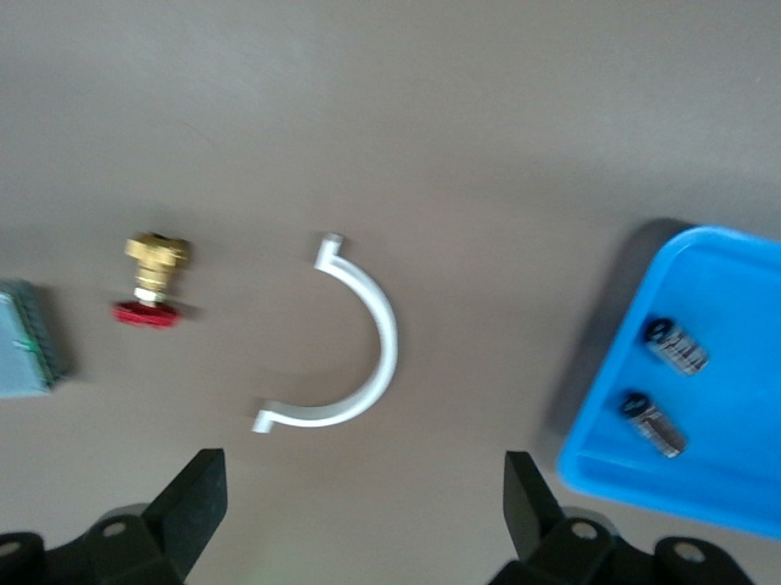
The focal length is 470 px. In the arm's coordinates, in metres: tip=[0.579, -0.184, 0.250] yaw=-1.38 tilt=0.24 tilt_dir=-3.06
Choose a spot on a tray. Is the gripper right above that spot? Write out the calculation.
Tray: pixel (712, 279)
Spot straight below the gripper: (389, 275)
Error right in the picture ~ 0.274 m
Error up in the picture ~ -0.006 m
Picture right, in the arm's axes = (cos(yaw), sin(yaw)) = (cos(-1.38), sin(-1.38)) = (0.190, -0.982)
Picture up, in the arm's axes = (-sin(yaw), cos(yaw)) = (0.982, 0.190)
Move = error right * picture right + error up * picture up = 0.274 * (0.190, -0.982) + (-0.006) * (0.982, 0.190) = (0.046, -0.270) m
New position = tip + move = (0.579, -0.184) + (0.046, -0.270) = (0.625, -0.454) m
Distance to move = sqrt(0.046**2 + (-0.270)**2) = 0.274 m
Lined up (within 0.02 m)? 0.274 >= 0.02, so no
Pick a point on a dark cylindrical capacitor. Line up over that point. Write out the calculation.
Dark cylindrical capacitor: pixel (668, 340)
Spot straight below the gripper: (389, 275)
Error right in the picture ~ 0.230 m
Error up in the picture ~ -0.049 m
Picture right, in the arm's axes = (cos(yaw), sin(yaw)) = (cos(-1.38), sin(-1.38)) = (0.190, -0.982)
Picture up, in the arm's axes = (-sin(yaw), cos(yaw)) = (0.982, 0.190)
Move = error right * picture right + error up * picture up = 0.230 * (0.190, -0.982) + (-0.049) * (0.982, 0.190) = (-0.004, -0.235) m
New position = tip + move = (0.579, -0.184) + (-0.004, -0.235) = (0.575, -0.419) m
Distance to move = sqrt((-0.004)**2 + (-0.235)**2) = 0.235 m
Lined up to begin with (within 0.02 m)? 0.235 >= 0.02, so no
